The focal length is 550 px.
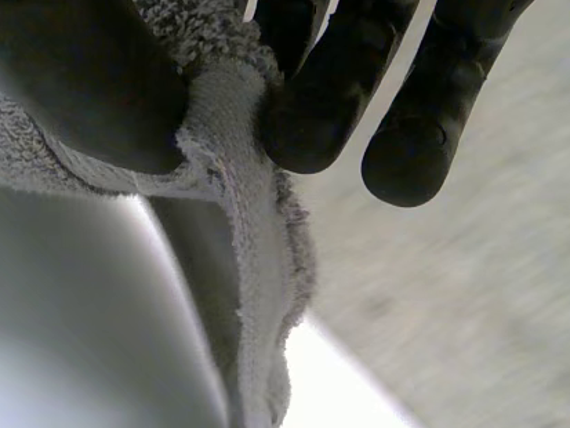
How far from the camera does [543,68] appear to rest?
1.863 feet

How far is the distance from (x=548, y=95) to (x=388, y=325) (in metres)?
0.29

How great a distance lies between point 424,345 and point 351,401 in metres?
0.10

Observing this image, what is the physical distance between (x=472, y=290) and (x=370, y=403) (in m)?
0.17

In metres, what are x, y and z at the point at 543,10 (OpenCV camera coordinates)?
(0.258, -0.205, 0.567)

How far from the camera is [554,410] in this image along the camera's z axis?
57.3cm

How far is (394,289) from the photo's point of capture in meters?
0.63

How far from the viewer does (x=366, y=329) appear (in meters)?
0.65

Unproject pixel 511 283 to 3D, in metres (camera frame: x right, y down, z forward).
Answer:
(0.232, 0.072, 0.585)

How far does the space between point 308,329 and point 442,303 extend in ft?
0.51

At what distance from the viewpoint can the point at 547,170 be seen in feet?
1.87

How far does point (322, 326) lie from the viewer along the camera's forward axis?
667 mm

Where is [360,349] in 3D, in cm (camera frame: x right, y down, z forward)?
(8.8, 16.0, 65.1)

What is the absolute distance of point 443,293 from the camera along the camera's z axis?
2.009 ft

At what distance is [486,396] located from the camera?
598mm

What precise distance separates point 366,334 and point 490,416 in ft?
0.50

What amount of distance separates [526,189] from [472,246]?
7.8cm

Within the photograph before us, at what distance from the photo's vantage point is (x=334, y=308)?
0.66m
